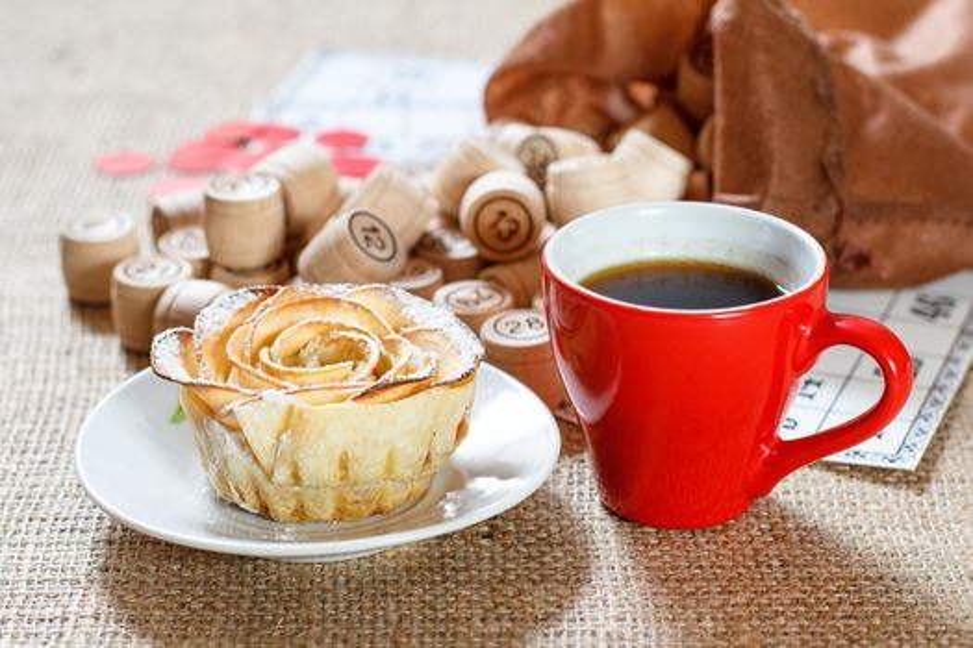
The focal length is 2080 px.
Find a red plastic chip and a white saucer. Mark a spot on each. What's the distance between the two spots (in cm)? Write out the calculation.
Red plastic chip: at (125, 163), depth ≈ 85.0 cm
White saucer: at (197, 517), depth ≈ 57.5 cm
Difference across the image ≈ 13.7 cm
Depth difference = 85.0 - 57.5 = 27.5 cm
Total distance = √(difference across the image² + depth difference²) = √(13.7² + 27.5²) = 30.7 cm
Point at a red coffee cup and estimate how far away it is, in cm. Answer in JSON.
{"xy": [699, 361], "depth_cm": 55.2}
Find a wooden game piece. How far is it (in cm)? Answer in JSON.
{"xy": [353, 250], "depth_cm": 68.2}
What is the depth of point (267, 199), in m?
0.704
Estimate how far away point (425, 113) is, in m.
0.912
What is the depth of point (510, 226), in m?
0.705
